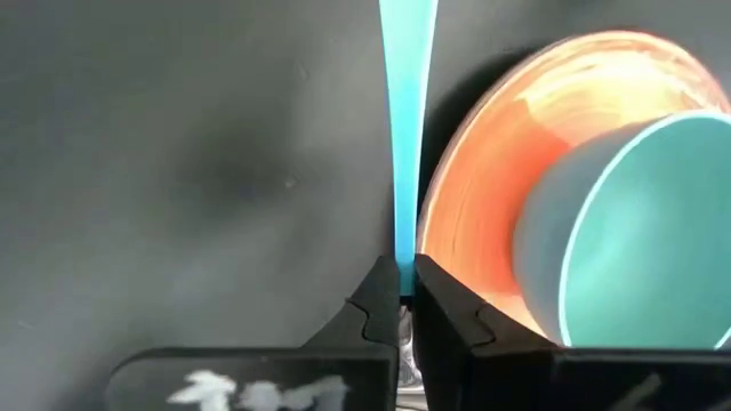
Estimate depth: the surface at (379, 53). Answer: About 0.205 meters.
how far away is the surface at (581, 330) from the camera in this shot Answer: About 0.222 meters.
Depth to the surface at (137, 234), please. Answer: About 0.186 meters.
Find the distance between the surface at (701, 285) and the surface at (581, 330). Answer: About 0.082 meters.
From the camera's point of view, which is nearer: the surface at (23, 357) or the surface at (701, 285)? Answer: The surface at (23, 357).
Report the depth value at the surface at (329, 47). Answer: About 0.196 meters.
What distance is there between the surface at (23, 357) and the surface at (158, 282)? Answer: About 0.071 meters.
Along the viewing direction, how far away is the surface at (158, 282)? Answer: About 0.193 meters.
